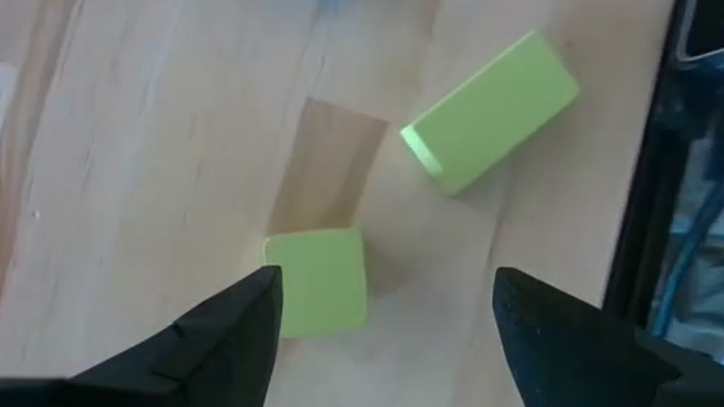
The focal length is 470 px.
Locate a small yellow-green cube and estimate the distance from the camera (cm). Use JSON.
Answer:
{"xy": [318, 281], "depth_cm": 14.1}

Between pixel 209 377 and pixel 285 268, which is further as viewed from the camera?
pixel 285 268

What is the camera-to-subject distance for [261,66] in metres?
0.162

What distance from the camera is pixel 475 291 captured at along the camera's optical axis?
0.171 metres

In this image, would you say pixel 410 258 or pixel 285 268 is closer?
pixel 285 268

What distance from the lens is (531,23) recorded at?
0.586 ft

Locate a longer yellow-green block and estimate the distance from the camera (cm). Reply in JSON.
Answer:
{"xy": [491, 112], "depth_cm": 16.1}

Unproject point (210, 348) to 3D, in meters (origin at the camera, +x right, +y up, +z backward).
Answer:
(-0.022, -0.021, -0.066)

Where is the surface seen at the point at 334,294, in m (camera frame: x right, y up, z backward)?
(-0.008, -0.028, -0.141)

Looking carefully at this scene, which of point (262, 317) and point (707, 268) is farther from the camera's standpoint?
point (707, 268)

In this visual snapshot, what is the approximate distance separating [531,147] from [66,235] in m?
0.166

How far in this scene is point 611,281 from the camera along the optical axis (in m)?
0.180

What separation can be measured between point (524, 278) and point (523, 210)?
0.264 feet

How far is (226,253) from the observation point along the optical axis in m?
0.158

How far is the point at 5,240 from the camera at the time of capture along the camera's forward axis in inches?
5.79

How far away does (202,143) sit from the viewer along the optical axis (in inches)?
6.22

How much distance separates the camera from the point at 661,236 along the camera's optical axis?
18.2cm

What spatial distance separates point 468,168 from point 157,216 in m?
0.106
